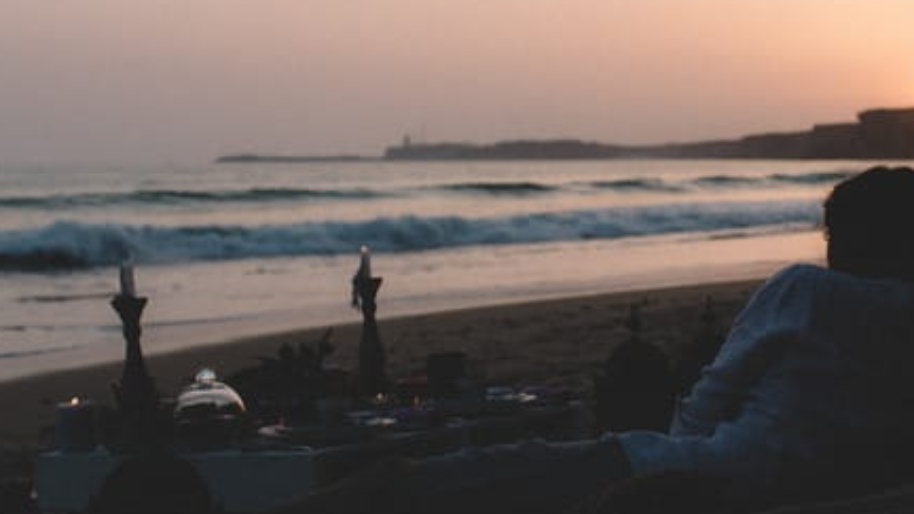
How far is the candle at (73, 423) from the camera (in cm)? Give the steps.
Endpoints: (75, 396), (75, 451)
Real size ≈ 20.7 cm
Size in pixels = 451 - 396 = 55 px
Focal length ≈ 1390 px
Distance from the camera = focal length · real size / size in pixels = 1390 · 20.7 / 55 = 523.1 cm
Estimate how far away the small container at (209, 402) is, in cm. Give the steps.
Endpoints: (209, 367), (209, 446)
Real size ≈ 29.2 cm
Size in pixels = 446 - 367 = 79 px
Distance from the camera = focal length · real size / size in pixels = 1390 · 29.2 / 79 = 513.8 cm
